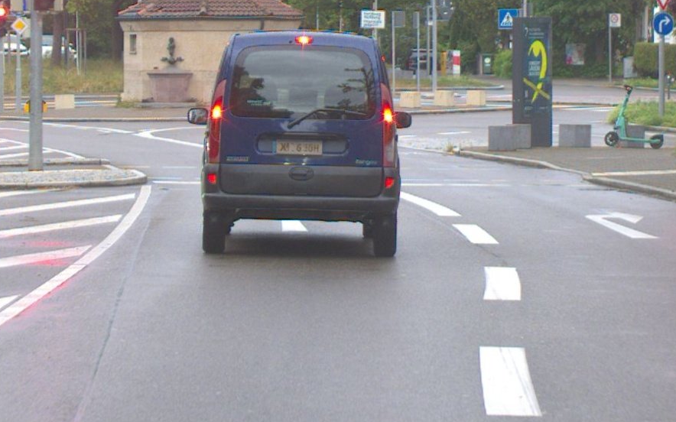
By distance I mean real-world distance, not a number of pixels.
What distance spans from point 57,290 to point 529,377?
206 inches

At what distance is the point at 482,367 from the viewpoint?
13.8m

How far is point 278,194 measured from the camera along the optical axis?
20800 millimetres

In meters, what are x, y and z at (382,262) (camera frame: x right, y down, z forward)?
(0.35, 0.40, 20.62)

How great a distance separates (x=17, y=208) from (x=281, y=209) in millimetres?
8072

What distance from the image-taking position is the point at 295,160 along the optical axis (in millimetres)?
20786

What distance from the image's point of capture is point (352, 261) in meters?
20.8

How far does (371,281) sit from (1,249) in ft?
14.8

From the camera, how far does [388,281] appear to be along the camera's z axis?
1890 centimetres

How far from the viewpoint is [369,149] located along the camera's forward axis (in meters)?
20.8

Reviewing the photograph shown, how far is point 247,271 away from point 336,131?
6.13 feet

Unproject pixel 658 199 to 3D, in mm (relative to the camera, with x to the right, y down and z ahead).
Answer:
(3808, -139, 31211)

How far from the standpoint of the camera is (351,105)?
820 inches

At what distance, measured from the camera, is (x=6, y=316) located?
1614cm

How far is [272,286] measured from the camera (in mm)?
18304

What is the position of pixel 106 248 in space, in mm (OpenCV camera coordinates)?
(-1933, 313, 21864)
